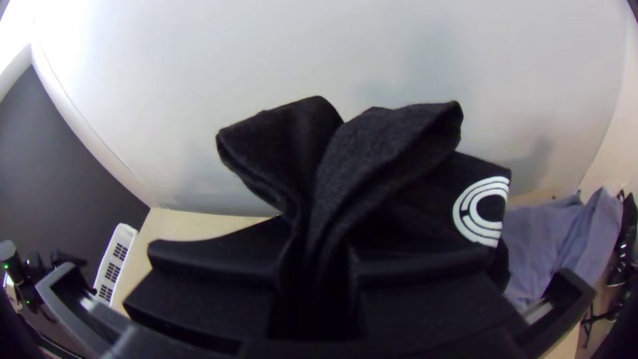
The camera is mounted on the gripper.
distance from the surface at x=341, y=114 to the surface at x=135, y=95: 53.3 cm.
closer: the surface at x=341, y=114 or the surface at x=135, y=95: The surface at x=341, y=114.
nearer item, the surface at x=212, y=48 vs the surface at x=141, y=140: The surface at x=212, y=48.
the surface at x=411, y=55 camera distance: 27.7 cm.
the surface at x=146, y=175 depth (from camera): 84.2 cm.
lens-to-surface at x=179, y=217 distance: 59.1 cm.
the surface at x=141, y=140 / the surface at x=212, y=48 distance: 53.5 cm.
